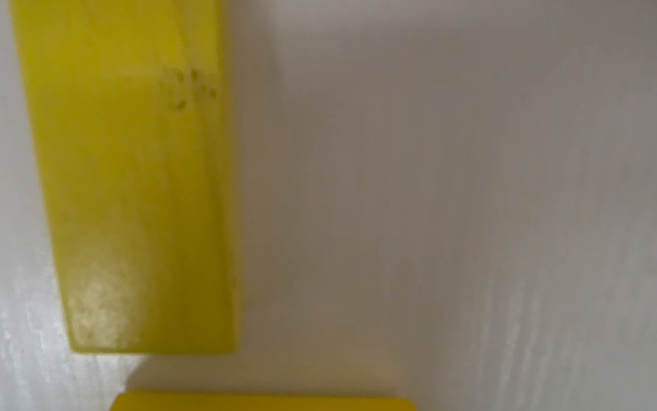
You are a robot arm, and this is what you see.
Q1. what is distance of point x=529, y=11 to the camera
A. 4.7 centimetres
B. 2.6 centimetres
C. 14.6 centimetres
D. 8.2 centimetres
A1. D

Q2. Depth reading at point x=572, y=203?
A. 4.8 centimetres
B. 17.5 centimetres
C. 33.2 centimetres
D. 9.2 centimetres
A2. D

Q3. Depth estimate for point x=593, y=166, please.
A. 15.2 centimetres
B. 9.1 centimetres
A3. B

